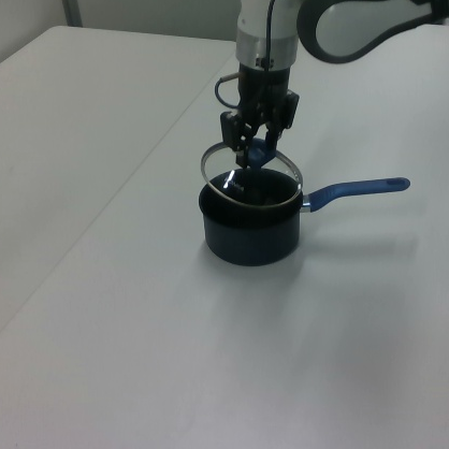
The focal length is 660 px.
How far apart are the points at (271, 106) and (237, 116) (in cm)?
5.8
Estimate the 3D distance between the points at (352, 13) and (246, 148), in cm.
30.1
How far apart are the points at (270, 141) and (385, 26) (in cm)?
32.0
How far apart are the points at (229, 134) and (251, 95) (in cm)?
7.0
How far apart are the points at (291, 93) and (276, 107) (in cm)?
4.7
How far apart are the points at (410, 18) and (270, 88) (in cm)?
22.8
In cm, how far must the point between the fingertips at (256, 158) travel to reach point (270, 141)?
3.5
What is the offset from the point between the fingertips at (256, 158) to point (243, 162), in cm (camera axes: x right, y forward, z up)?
-2.1, -2.8, -0.8
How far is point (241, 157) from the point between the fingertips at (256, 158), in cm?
4.5
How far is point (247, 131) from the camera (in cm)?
98.2
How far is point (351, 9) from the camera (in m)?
0.755
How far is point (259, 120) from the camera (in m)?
0.972
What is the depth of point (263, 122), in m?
0.993
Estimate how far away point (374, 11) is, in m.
0.759
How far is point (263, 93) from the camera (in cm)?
93.1
